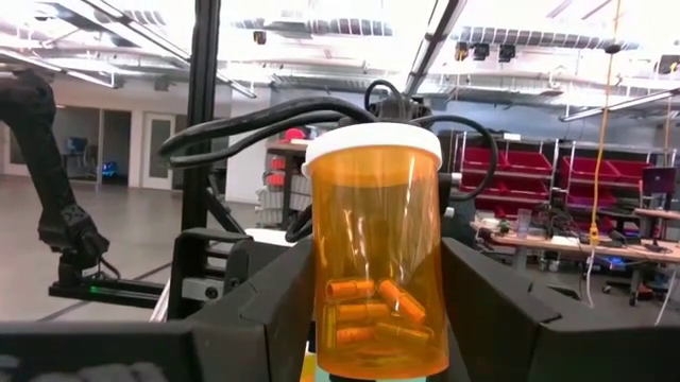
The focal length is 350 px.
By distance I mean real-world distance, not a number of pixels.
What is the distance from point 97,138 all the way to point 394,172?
6214 millimetres

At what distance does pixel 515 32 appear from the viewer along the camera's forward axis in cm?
359.3

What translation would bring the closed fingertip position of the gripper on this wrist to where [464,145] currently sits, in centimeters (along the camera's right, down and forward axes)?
(158.2, -62.5, 433.1)

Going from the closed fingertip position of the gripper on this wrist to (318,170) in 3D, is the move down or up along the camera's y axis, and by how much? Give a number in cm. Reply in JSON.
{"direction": "up", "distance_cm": 2.5}

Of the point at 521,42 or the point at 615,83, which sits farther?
the point at 615,83

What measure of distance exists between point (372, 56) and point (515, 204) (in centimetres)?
256.5

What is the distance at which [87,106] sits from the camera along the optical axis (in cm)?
503.0

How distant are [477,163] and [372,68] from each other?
1875mm

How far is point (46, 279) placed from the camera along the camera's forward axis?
107.48 inches

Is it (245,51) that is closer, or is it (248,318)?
(248,318)

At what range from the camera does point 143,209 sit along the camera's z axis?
506.6cm

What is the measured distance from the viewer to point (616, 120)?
4.751 metres

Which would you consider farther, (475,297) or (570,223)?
(570,223)

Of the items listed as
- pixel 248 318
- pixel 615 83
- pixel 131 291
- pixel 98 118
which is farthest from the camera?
pixel 98 118

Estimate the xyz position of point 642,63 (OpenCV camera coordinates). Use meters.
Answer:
(3.647, -1.575, 4.138)

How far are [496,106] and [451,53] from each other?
1.252 meters

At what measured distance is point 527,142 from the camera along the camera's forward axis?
14.396 feet

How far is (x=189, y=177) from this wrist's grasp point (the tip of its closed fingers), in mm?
578

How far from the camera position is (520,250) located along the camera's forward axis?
259.1cm

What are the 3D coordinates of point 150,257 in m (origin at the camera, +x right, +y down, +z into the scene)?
(-1.891, 0.639, 3.382)

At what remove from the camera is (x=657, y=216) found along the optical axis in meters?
3.095

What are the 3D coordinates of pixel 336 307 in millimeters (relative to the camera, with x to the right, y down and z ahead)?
(-1, 28, 85)

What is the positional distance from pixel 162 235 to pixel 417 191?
181.66 inches

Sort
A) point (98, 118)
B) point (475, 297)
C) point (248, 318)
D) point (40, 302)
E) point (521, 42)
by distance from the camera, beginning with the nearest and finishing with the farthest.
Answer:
point (248, 318) → point (475, 297) → point (40, 302) → point (521, 42) → point (98, 118)

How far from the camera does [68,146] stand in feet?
16.504

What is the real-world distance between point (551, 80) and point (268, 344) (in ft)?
17.848

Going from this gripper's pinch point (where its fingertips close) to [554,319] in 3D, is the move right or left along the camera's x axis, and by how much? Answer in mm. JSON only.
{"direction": "right", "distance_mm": 26}
